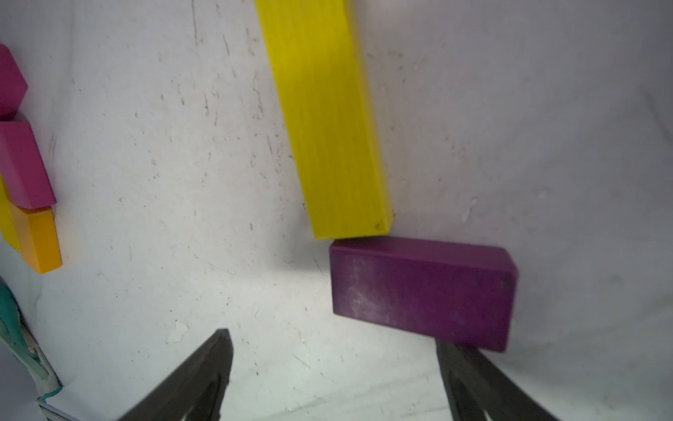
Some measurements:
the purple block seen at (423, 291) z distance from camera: 8 cm.
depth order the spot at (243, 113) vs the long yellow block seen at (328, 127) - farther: The spot at (243, 113).
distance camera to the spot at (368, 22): 8 cm.
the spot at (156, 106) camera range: 12 cm.
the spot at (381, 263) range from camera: 8 cm.
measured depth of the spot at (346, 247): 9 cm.
